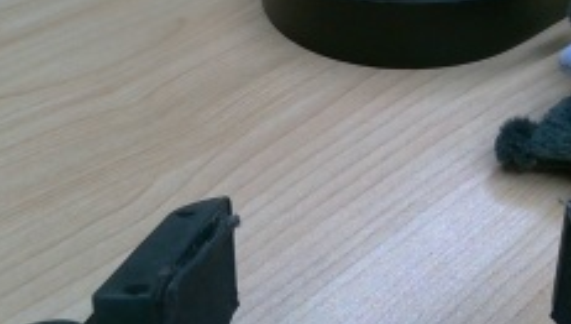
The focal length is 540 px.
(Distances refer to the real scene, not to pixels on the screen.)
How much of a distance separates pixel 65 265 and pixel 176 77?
0.10m

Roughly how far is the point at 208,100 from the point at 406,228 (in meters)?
0.10

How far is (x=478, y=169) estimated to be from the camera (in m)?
0.18

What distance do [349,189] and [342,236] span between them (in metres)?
0.02

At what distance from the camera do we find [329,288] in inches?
6.15

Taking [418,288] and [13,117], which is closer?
[418,288]

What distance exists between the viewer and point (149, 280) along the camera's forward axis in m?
0.07

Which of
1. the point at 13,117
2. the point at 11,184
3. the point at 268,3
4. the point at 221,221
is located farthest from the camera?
the point at 268,3

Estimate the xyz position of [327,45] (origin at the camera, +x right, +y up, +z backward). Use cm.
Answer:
(1.9, 5.1, -23.8)

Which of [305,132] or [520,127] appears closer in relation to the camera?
[520,127]

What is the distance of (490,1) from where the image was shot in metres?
0.21

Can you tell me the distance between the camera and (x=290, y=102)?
0.22 metres

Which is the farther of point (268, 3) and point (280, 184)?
point (268, 3)

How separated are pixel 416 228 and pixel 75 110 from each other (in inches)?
5.89

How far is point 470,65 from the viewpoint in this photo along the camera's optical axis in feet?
0.74

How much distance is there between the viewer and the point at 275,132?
0.688 feet

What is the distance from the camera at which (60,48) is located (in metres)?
0.27

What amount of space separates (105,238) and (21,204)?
0.04m

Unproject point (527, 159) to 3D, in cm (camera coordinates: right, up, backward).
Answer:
(8.2, 0.1, -17.3)

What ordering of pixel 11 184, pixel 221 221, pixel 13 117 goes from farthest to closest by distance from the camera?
1. pixel 13 117
2. pixel 11 184
3. pixel 221 221

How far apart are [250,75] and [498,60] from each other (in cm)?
10.7

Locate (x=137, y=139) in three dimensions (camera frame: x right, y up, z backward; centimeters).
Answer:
(-5.6, 0.8, -21.5)

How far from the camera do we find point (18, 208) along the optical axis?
7.69 inches
